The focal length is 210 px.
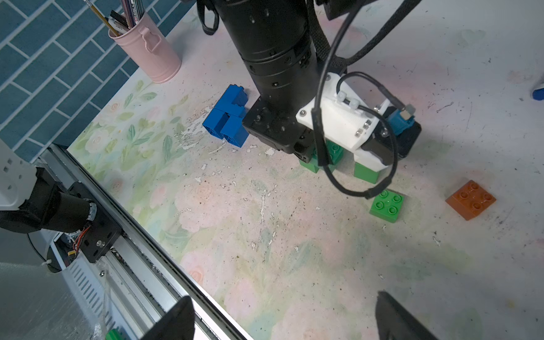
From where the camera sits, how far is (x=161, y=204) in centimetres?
39.6

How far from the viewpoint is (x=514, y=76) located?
11.48 inches

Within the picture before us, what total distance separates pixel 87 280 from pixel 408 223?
52.9 centimetres

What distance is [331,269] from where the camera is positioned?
0.26 metres

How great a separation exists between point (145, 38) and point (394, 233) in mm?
593

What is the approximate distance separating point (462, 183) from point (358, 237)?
0.15m

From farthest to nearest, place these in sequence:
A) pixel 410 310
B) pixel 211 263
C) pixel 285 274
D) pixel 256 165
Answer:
pixel 256 165
pixel 211 263
pixel 285 274
pixel 410 310

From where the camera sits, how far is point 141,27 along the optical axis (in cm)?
46.9

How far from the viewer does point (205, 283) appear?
309 mm

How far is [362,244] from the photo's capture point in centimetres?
26.4

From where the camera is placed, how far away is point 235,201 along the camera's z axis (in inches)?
13.73

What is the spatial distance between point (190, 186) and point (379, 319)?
1.195ft

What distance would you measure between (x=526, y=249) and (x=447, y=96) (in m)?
0.21

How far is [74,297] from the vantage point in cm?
36.9

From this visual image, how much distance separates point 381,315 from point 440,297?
211 mm

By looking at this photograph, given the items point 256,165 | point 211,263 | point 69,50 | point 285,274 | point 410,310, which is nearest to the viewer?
point 410,310

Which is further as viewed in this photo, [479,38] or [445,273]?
[479,38]

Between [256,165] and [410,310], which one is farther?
[256,165]

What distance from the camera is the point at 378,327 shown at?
0.09 metres

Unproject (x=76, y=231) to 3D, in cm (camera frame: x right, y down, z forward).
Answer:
(-36.8, 10.9, 40.2)

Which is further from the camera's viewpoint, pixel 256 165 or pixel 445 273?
pixel 256 165

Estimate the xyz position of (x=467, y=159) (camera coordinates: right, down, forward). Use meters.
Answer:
(0.257, -0.013, 0.267)

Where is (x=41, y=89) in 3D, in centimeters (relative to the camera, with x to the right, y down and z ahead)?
(-55.7, -18.1, 53.9)
